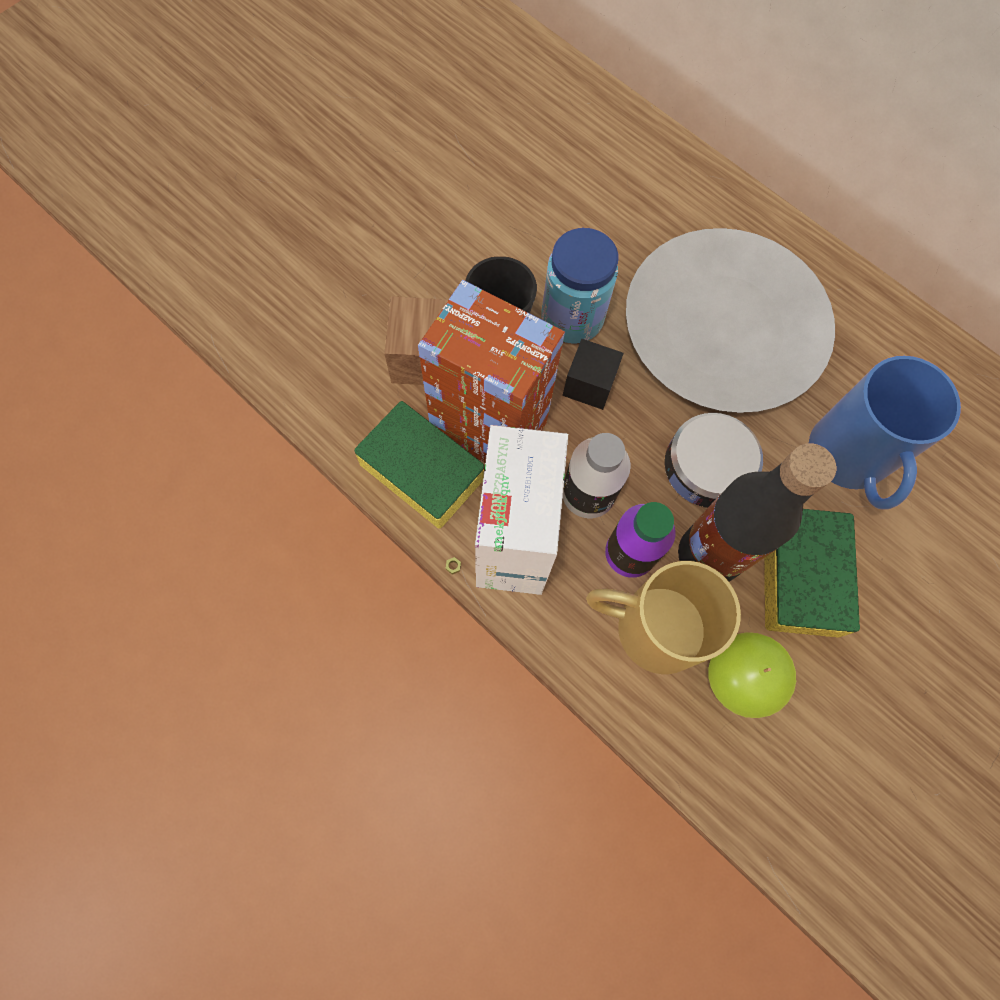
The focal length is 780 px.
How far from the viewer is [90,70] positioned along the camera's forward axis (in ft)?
2.862

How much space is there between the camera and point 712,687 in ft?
2.122

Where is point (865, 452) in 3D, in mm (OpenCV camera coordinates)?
(316, -41, 671)

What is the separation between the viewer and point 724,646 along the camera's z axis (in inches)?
23.26

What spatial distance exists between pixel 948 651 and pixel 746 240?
0.442 metres

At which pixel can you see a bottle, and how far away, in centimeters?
[640, 539], 62.5 centimeters

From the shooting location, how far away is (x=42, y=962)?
4.446ft

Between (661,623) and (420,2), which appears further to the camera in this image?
(420,2)

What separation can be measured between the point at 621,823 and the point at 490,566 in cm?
102.7

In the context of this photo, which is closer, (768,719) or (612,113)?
(768,719)

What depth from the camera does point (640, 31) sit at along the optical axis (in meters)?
0.963

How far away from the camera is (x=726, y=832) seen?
64.0 cm

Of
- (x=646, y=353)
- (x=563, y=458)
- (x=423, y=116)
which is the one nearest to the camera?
(x=563, y=458)

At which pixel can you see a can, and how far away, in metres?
(710, 456), 0.707 metres

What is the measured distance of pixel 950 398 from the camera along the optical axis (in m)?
0.651

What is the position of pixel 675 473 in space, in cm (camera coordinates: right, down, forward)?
(16.0, -2.4, 70.9)

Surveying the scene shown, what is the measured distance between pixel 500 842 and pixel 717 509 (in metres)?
1.059

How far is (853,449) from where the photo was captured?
68.0cm

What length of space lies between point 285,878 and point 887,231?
4.599ft
